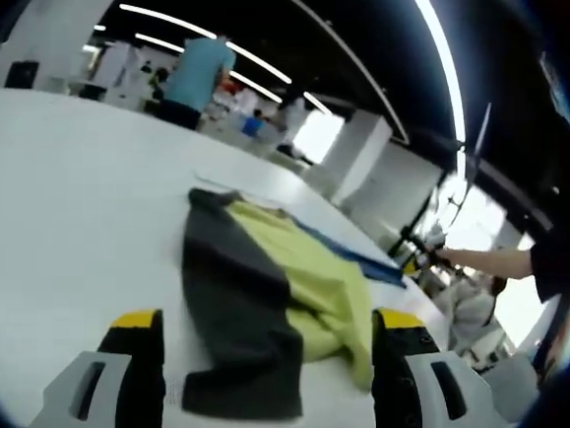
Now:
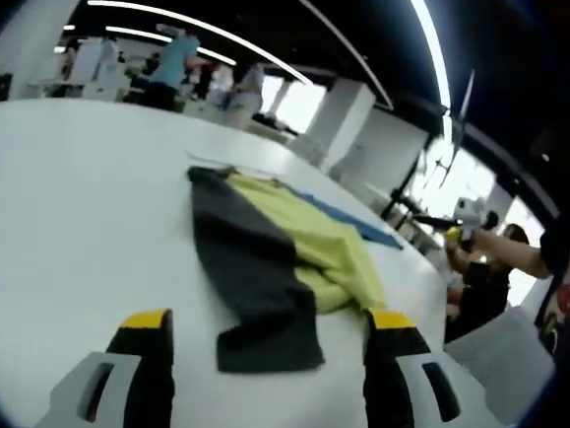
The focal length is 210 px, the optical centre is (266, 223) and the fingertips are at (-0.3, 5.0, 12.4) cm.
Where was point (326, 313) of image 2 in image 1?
[313, 361]
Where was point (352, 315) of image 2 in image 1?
[343, 364]
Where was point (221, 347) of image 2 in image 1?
[192, 389]
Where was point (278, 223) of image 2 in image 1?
[275, 258]
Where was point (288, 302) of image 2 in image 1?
[272, 347]
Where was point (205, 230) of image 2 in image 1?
[195, 259]
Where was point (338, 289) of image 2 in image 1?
[330, 335]
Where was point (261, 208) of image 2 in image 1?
[259, 241]
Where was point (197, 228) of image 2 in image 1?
[187, 256]
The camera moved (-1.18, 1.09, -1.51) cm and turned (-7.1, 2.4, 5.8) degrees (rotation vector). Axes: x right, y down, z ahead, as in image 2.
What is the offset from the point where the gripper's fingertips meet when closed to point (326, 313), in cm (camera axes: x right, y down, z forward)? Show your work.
Match in image 1: (313, 361)
Lens distortion: too large to triangulate
Estimated depth ≈ 19.9 cm
Right of the camera ≈ 6.3 cm
Down from the camera ≈ 9.4 cm
Offset = (right, down, depth) − fingertips = (6.3, 9.4, 19.9) − (-0.3, 5.0, 12.4) = (6.6, 4.4, 7.5) cm
Is that point where the fingertips would close? no
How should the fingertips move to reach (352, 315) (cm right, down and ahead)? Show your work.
Match in image 1: (343, 364)
Lens distortion: too large to triangulate
Estimated depth ≈ 21.2 cm
Right of the camera ≈ 10.1 cm
Down from the camera ≈ 10.6 cm
Offset = (right, down, depth) − fingertips = (10.1, 10.6, 21.2) − (-0.3, 5.0, 12.4) = (10.4, 5.6, 8.8) cm
Is that point where the fingertips would close? no
